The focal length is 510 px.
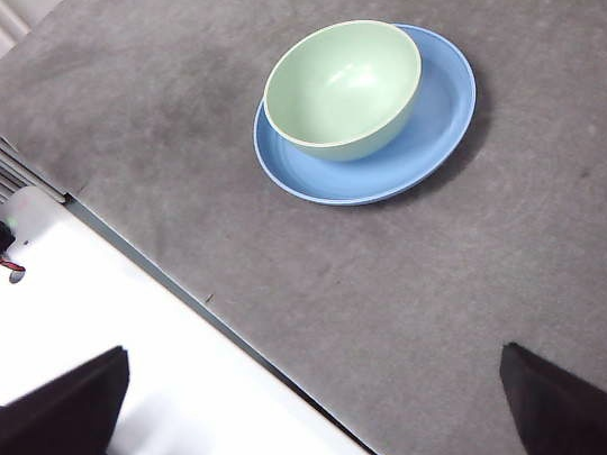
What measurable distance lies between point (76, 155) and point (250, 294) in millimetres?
295

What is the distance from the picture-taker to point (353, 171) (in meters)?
0.443

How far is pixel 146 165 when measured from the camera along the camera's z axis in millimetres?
537

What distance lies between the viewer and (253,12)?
1.980 ft

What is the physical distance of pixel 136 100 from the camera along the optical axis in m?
0.594

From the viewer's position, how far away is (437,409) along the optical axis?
0.335 meters

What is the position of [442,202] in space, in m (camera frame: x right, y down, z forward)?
(0.111, -0.020, 0.404)

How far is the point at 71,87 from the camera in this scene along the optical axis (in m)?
0.646

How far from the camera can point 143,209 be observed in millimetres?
509

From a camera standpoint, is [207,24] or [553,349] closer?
[553,349]

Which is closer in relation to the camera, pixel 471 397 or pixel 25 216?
pixel 471 397

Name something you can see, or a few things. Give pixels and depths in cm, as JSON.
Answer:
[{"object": "green bowl", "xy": [342, 87], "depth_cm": 48.0}, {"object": "blue plate", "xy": [441, 117], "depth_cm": 43.6}]

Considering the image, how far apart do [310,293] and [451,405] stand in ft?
0.440

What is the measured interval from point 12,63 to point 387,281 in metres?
0.628

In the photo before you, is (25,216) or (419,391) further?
(25,216)

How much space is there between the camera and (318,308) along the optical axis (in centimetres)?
39.7

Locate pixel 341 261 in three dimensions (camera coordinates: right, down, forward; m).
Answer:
(0.031, 0.028, 0.411)

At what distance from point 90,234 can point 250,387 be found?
245 millimetres
